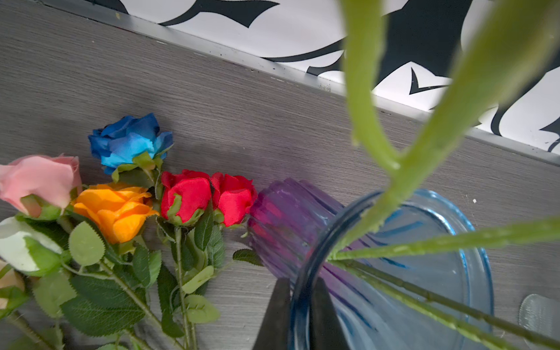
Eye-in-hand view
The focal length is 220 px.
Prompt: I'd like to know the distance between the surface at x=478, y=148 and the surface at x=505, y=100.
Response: About 12.0 centimetres.

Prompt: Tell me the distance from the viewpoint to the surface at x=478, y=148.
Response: About 39.8 centimetres from the camera.

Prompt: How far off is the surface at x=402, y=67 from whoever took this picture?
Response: I'd estimate 30.6 centimetres.

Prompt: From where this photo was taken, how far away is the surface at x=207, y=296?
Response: 28.0 centimetres or so.

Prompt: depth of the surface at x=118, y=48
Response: 29.9 centimetres, roughly.

